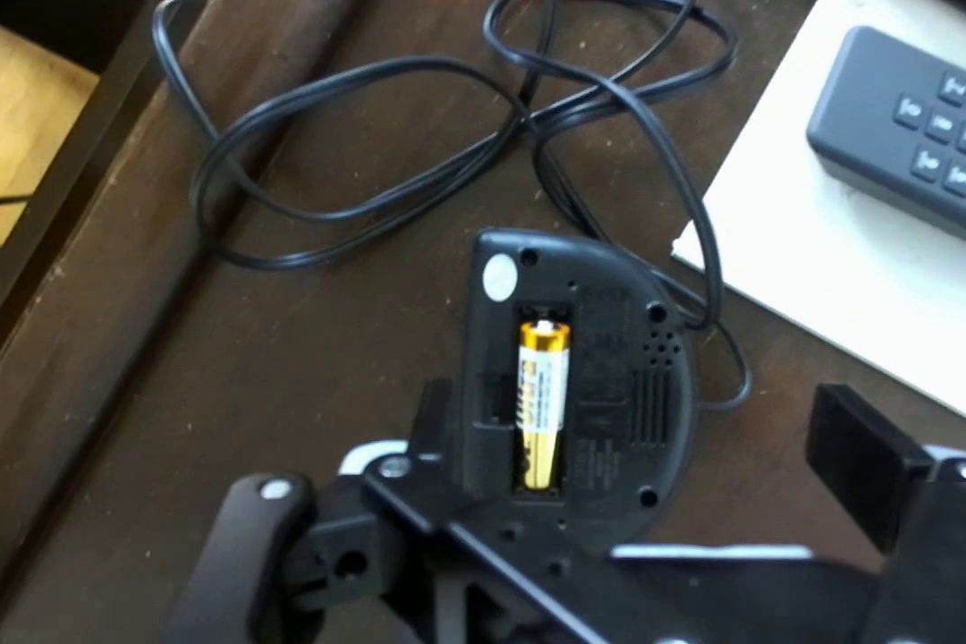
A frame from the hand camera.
the battery grasp width (meters): 0.014
the battery distance from lens (meters): 0.189
the battery size along longest axis (meters): 0.050
distance between the battery at column 544, row 402 and the grey remote at column 949, row 153 (meters): 0.133
